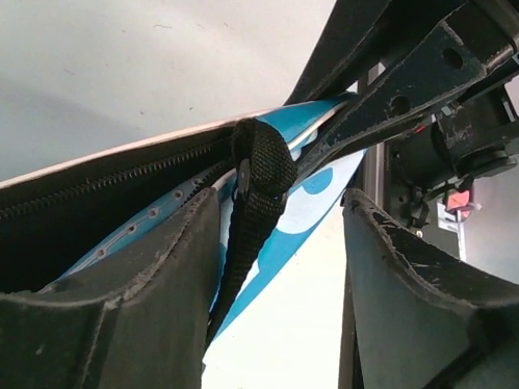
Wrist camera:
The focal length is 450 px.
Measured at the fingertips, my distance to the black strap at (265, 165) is 12 mm.
